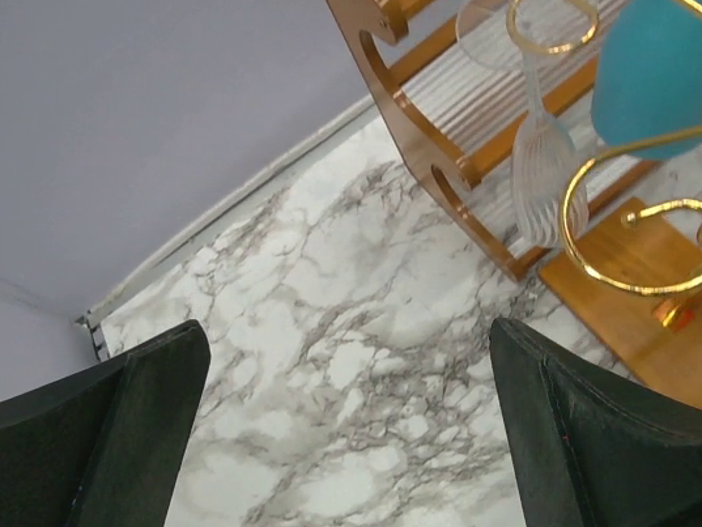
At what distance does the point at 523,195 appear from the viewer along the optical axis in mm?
350

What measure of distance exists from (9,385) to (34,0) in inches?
15.32

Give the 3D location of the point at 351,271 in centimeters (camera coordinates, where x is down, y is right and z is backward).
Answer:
(0.9, 0.1, -58.6)

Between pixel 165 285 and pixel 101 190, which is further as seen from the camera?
pixel 165 285

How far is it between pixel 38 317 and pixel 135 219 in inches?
7.27

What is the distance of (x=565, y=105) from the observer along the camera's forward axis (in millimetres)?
389

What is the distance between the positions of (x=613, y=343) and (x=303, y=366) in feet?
1.022

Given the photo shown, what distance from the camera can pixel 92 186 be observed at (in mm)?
588

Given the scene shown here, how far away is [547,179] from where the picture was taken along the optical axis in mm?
325

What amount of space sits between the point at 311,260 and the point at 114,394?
0.514m

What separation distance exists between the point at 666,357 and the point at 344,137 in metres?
0.440

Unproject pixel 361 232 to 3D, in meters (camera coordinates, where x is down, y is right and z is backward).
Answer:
(-0.036, 0.013, -0.599)

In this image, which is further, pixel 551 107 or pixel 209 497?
pixel 209 497

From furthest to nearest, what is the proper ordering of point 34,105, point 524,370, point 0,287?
1. point 0,287
2. point 34,105
3. point 524,370

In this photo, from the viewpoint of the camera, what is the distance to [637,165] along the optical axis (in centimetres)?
48.7

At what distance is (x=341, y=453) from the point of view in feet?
1.684

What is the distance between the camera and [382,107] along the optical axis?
1.568 feet

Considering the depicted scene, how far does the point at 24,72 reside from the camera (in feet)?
1.536

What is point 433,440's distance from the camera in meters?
0.486

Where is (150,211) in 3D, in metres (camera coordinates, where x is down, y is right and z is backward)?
(-0.066, -0.251, -0.655)

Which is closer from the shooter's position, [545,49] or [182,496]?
[545,49]

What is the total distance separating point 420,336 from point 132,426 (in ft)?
1.452

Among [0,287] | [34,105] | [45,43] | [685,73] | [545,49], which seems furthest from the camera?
[0,287]
